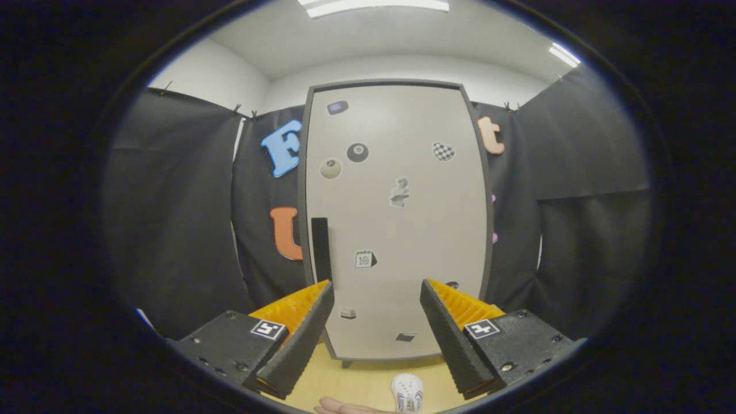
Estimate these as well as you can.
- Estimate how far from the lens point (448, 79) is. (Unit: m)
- I'd say 1.137 m.
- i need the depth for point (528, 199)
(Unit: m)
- 0.797 m from the camera.
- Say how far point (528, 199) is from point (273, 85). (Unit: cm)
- It's about 256.3 cm.
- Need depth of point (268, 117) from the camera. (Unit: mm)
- The depth is 1028 mm.
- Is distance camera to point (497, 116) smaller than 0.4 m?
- no
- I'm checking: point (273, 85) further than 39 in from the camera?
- yes
